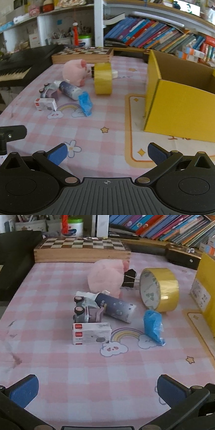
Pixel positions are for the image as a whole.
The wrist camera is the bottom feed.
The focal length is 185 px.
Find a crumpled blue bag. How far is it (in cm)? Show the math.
Location: (153, 326)
Edges: (151, 309), (155, 342)
Apparent span = √((155 − 151)² + (342 − 309)²) = 33 px
True span ≈ 5.3 cm
Distance from the camera = focal length × true span ÷ apparent span = 185 × 5.3 ÷ 33 = 29.7 cm
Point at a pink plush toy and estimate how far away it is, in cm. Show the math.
Location: (106, 277)
Edges: (89, 272), (123, 279)
Apparent span = √((123 − 89)² + (279 − 272)²) = 35 px
True span ≈ 6.7 cm
Distance from the camera = focal length × true span ÷ apparent span = 185 × 6.7 ÷ 35 = 35.4 cm
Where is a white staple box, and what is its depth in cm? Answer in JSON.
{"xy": [92, 332], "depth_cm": 26.4}
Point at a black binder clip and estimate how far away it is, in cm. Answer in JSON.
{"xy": [129, 278], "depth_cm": 40.4}
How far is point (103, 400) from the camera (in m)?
0.212
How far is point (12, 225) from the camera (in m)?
0.654
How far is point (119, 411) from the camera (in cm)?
20.2
